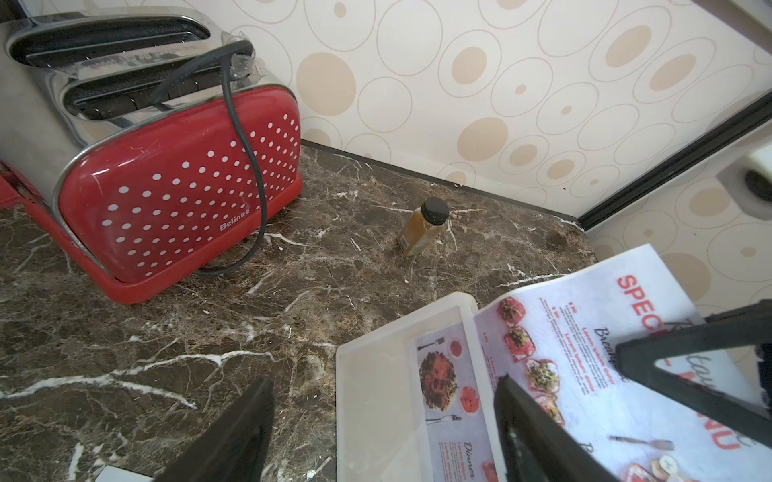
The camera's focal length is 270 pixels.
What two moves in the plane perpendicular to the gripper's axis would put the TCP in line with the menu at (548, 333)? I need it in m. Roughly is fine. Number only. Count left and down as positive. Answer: -0.10, 0.04
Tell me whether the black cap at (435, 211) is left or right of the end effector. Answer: right
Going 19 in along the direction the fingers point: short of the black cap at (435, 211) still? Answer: Nope
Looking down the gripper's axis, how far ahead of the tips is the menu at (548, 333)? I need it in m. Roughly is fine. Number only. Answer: 0.06
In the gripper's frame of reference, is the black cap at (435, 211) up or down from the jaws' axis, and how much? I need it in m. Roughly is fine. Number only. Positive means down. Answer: 0.06
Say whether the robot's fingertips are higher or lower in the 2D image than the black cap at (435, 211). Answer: Lower
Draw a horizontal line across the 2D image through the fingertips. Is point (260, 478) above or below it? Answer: Below
